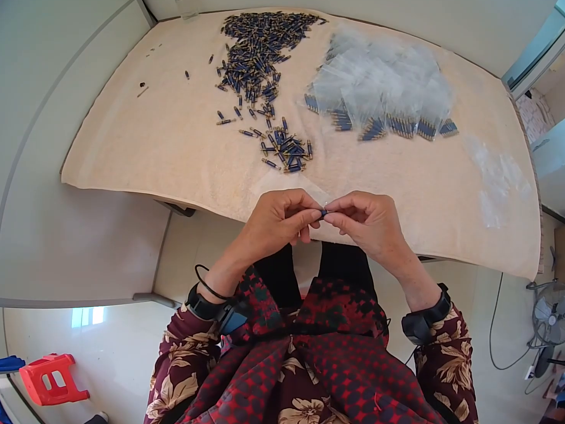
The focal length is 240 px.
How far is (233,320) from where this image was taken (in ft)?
1.02

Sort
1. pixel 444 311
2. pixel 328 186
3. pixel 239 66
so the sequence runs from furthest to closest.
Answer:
pixel 239 66 > pixel 328 186 > pixel 444 311

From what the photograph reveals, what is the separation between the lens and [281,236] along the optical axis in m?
0.28

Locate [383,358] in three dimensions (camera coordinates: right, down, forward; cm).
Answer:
(14.3, 20.9, 26.8)

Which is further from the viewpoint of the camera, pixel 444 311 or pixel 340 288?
pixel 340 288

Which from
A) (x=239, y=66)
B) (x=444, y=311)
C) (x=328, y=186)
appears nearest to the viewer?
(x=444, y=311)

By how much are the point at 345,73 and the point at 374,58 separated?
0.308 feet

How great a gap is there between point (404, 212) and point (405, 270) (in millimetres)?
146

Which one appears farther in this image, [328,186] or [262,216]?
[328,186]

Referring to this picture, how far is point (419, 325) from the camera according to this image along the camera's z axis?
25.9 centimetres

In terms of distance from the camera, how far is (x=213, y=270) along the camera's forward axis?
0.983 ft

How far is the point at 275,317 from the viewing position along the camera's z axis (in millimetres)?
467

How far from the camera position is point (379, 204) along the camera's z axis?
0.27 metres

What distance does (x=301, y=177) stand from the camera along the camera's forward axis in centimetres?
40.6

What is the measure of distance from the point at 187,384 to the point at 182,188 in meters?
0.33

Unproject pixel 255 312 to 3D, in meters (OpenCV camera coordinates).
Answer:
(-0.062, 0.227, 0.503)

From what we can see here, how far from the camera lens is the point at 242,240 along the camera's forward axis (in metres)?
0.29

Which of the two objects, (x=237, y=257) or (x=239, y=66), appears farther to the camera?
(x=239, y=66)

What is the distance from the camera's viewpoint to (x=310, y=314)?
44.4 cm

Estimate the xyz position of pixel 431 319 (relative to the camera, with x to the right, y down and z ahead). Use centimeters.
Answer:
(21.9, 16.0, 27.2)

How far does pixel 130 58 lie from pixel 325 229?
0.83m

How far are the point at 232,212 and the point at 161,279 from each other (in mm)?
1031

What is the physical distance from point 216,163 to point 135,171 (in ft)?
0.63
